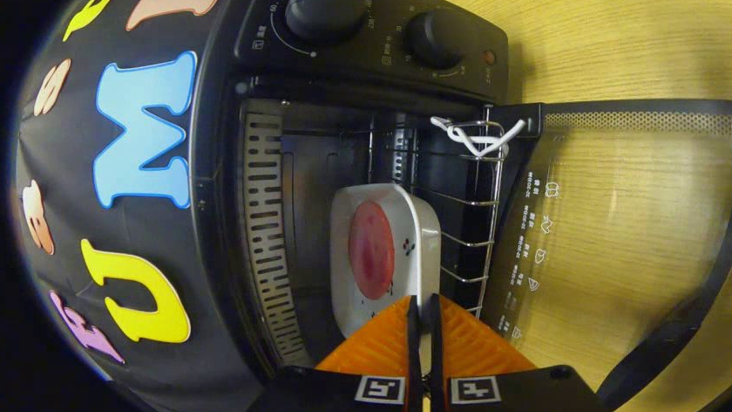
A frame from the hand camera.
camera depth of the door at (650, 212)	0.086 meters.
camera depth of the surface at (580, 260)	0.126 meters.
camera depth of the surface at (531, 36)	0.132 meters.
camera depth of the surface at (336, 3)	0.089 meters.
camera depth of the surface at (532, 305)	0.159 meters.
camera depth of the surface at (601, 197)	0.112 meters.
